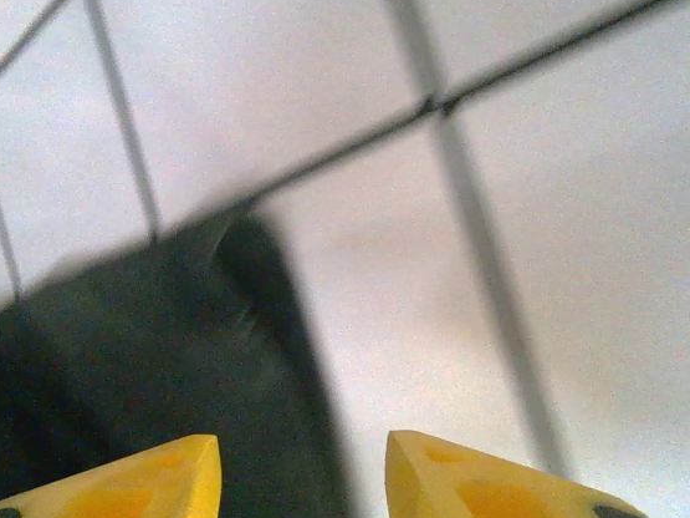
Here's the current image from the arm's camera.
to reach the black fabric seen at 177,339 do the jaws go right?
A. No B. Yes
A
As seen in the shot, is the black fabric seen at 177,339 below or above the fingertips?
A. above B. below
A
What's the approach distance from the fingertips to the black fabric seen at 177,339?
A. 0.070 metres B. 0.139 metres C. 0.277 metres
A
